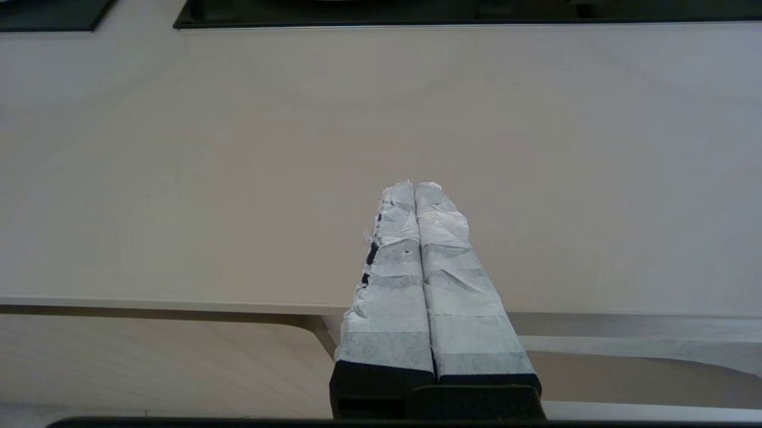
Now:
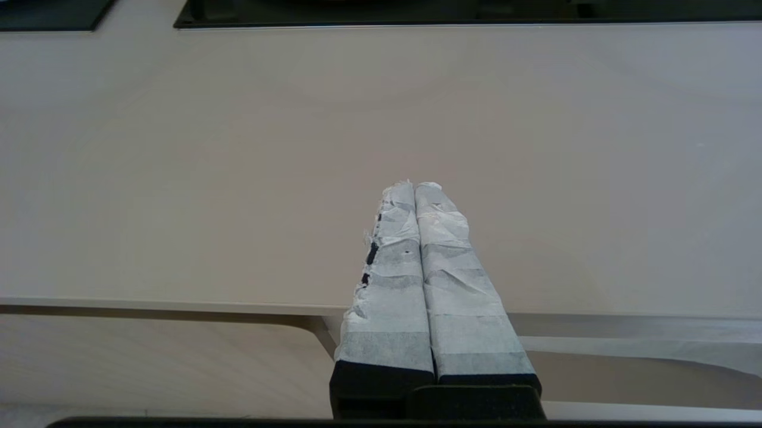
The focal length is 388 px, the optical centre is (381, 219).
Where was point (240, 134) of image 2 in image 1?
[241, 134]
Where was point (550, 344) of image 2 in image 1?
[551, 343]
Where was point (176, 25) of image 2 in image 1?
[176, 25]
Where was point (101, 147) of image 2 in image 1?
[101, 148]
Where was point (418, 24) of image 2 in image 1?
[418, 24]
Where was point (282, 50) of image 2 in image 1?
[282, 51]
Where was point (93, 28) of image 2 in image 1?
[92, 29]
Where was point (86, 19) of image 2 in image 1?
[85, 20]
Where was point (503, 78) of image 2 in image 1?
[503, 78]
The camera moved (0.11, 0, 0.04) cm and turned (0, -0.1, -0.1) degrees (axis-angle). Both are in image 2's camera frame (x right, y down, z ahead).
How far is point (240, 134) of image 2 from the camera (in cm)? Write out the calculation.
Match in image 1: (241, 134)
Lens distortion: small
With the camera's turn undone = (241, 134) rotated by (0, 0.1, 0.1) degrees = (242, 134)
Disparity in x = 242 − 240 = 2 px, too small to triangulate
Depth ≈ 31.1 cm
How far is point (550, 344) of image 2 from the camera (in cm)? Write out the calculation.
Match in image 1: (551, 343)
Lens distortion: small
With the camera's turn undone = (551, 343) rotated by (0, 0.1, 0.1) degrees = (552, 343)
Disparity in x = 552 − 550 = 2 px, too small to triangulate
Depth ≈ 22.7 cm
